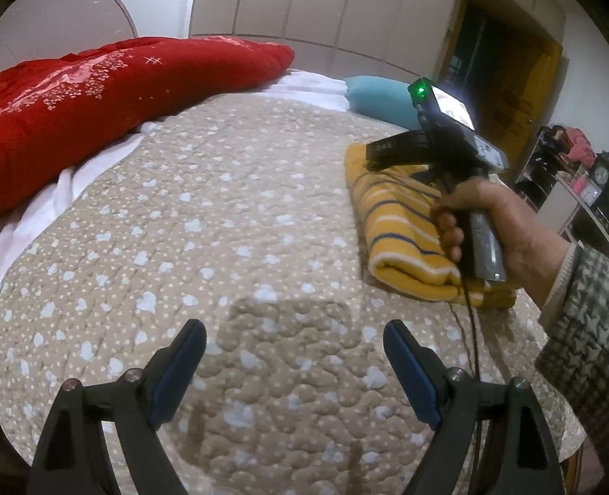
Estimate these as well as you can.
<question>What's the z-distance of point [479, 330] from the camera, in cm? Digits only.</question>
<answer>20.3</answer>
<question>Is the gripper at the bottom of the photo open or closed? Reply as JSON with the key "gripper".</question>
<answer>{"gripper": "open"}</answer>
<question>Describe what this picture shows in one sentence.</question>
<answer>A gripper is in front of a bed with a spotted beige cover, a red bundle of bedding and a folded yellow striped cloth, while a person's hand at the right holds a dark handheld device with a green light.</answer>
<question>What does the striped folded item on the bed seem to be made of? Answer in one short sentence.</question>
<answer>It seems to be made of soft knitted or woven fabric.</answer>
